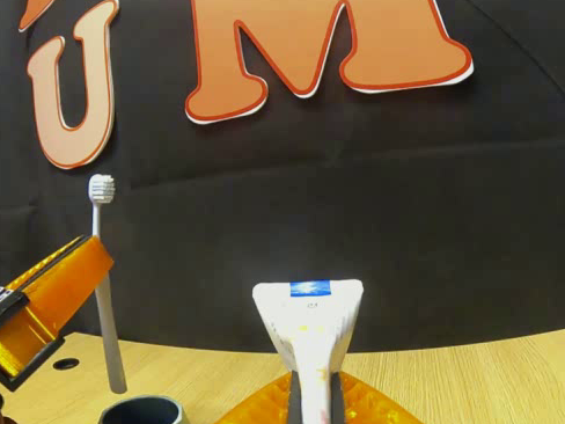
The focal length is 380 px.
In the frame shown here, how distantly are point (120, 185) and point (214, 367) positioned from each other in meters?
0.337

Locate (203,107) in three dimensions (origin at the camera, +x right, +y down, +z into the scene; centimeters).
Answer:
(-10.3, -15.1, 45.1)

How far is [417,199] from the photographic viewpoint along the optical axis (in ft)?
1.306

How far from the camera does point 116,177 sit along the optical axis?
53.1 centimetres

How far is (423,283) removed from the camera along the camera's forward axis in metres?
0.424

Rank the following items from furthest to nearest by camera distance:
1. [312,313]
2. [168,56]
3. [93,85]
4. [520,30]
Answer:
1. [93,85]
2. [168,56]
3. [520,30]
4. [312,313]

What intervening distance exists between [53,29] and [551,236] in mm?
890

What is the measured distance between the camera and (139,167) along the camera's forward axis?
510mm

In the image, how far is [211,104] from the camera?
0.446 m

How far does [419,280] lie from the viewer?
425 mm

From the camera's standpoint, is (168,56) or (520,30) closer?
(520,30)

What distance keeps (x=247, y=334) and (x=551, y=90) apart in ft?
1.781

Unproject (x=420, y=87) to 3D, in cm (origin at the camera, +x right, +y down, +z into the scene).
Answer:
(14.7, -15.3, 36.0)

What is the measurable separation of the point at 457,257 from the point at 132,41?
1.832 feet

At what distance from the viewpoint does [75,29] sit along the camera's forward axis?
19.73 inches

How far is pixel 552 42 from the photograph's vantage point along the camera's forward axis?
29.1 cm

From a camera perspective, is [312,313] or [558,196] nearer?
[312,313]

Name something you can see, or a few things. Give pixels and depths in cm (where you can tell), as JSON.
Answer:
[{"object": "desk", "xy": [492, 414], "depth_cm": 27.8}, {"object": "toothpaste", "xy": [308, 323], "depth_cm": 14.9}, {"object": "toothbrush", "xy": [110, 338]}]
